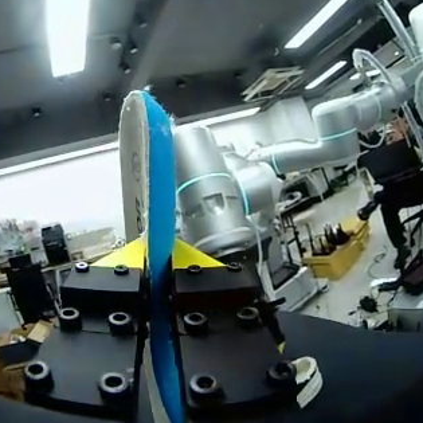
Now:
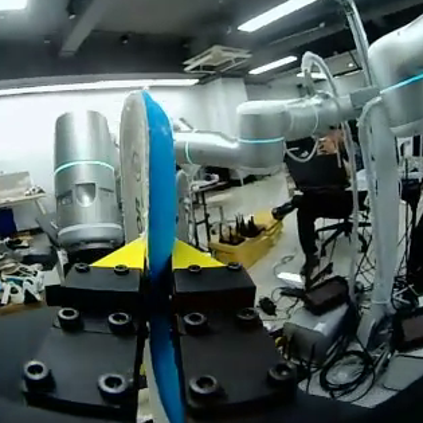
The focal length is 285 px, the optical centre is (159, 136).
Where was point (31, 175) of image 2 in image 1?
[115, 229]
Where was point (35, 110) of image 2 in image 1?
[109, 167]
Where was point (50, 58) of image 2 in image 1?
[114, 115]
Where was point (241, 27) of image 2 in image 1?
[287, 45]
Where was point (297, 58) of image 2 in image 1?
[347, 60]
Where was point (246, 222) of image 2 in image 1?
[334, 231]
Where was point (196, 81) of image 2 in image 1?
[258, 109]
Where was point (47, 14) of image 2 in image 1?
[103, 72]
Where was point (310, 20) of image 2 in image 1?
[348, 20]
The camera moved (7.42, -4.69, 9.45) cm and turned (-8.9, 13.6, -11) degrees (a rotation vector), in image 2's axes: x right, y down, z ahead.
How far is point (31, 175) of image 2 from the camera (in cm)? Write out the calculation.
Match in image 1: (115, 229)
Lens distortion: too large to triangulate
Depth by eye ~ 446.7 cm
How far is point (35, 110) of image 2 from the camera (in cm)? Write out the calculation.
Match in image 1: (109, 167)
Lens distortion: too large to triangulate
Depth by eye ~ 466.2 cm
